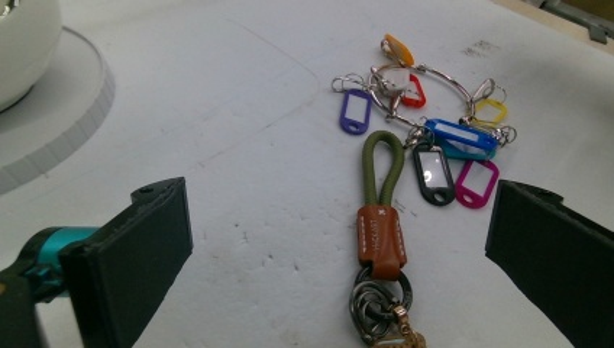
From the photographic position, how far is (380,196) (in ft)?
0.605

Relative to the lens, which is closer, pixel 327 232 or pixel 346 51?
pixel 327 232

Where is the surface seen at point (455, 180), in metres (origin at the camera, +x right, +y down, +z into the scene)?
(0.098, 0.004, 0.207)

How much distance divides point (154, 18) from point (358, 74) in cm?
19.1

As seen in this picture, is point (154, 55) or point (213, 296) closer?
point (213, 296)

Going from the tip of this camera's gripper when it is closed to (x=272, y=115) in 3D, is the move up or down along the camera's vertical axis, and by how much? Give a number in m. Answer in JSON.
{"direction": "up", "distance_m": 0.049}

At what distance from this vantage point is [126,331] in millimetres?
61

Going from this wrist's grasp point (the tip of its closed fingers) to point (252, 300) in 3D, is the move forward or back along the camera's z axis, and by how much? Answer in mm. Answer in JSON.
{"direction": "forward", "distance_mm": 32}

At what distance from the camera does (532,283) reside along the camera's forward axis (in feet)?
0.264

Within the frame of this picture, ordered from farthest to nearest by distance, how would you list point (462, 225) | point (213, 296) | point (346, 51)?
1. point (346, 51)
2. point (462, 225)
3. point (213, 296)

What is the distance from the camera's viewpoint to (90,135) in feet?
0.624

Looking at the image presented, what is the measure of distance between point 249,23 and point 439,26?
0.210 meters

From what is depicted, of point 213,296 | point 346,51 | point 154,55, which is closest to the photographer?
point 213,296

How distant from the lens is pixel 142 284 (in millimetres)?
67

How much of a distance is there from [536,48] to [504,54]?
0.052 m

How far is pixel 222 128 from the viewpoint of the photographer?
0.688 feet

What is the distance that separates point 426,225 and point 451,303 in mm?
44

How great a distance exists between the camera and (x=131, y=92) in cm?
21.9

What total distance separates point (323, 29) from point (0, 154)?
26.4 centimetres

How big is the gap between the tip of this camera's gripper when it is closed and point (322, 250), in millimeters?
61

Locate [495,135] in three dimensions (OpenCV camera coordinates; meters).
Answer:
(0.133, -0.027, 0.220)

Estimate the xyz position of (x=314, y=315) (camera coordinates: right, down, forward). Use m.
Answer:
(0.004, 0.065, 0.145)

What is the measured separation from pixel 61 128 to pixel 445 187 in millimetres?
229

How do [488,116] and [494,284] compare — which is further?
[488,116]

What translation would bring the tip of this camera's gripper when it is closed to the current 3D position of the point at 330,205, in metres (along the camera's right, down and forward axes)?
(0.004, 0.011, 0.070)

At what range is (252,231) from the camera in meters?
0.167

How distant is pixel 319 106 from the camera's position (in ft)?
0.776
